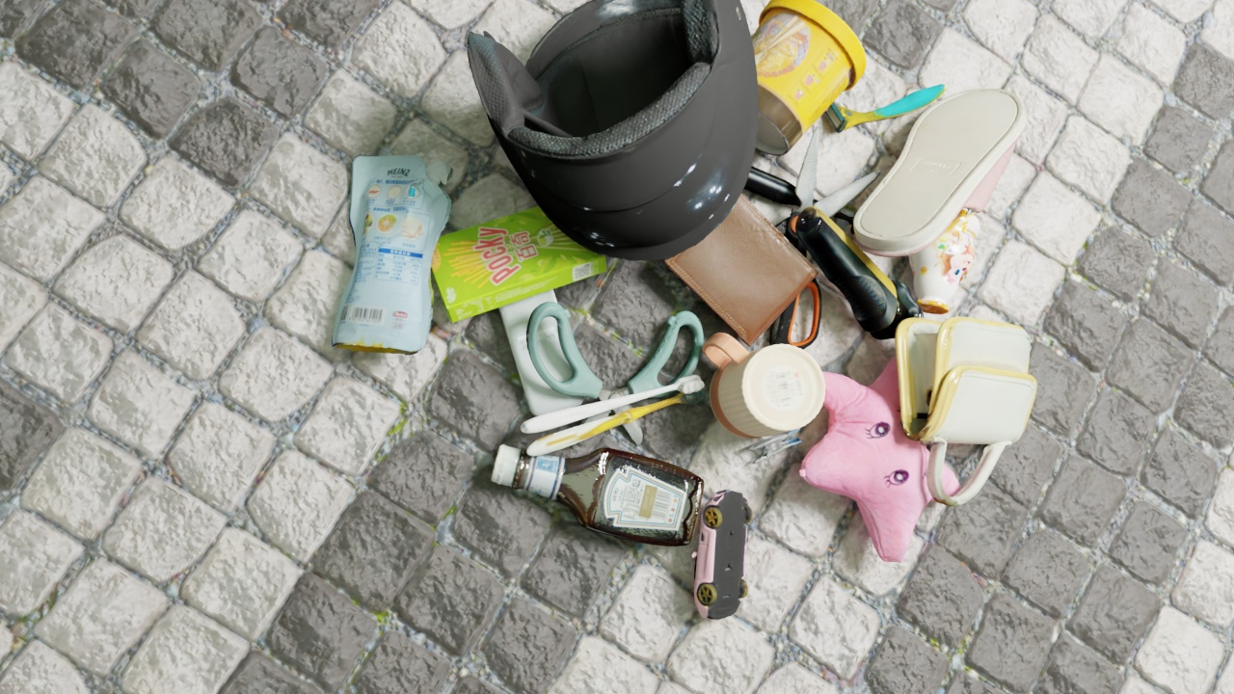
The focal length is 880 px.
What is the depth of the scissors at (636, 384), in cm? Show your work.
Edges: (526, 345), (702, 345)
Physical size parallel to the image plane ≈ 16.7 cm
Size in pixels = 702 - 526 = 176 px
Distance = focal length × physical size / size in pixels = 880 × 16.7 / 176 = 83.5 cm
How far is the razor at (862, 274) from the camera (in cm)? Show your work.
Edges: (795, 213), (898, 324)
Physical size parallel to the image plane ≈ 14.8 cm
Size in pixels = √((898 - 795)² + (324 - 213)²) = 151 px
Distance = focal length × physical size / size in pixels = 880 × 14.8 / 151 = 86.3 cm
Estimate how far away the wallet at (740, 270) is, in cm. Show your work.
Edges: (709, 234), (783, 310)
Physical size parallel to the image plane ≈ 10.3 cm
Size in pixels = √((783 - 709)² + (310 - 234)²) = 106 px
Distance = focal length × physical size / size in pixels = 880 × 10.3 / 106 = 85.5 cm
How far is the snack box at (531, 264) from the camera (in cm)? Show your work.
Edges: (446, 309), (606, 256)
Physical size parallel to the image plane ≈ 16.0 cm
Size in pixels = √((606 - 446)² + (309 - 256)²) = 169 px
Distance = focal length × physical size / size in pixels = 880 × 16.0 / 169 = 83.3 cm
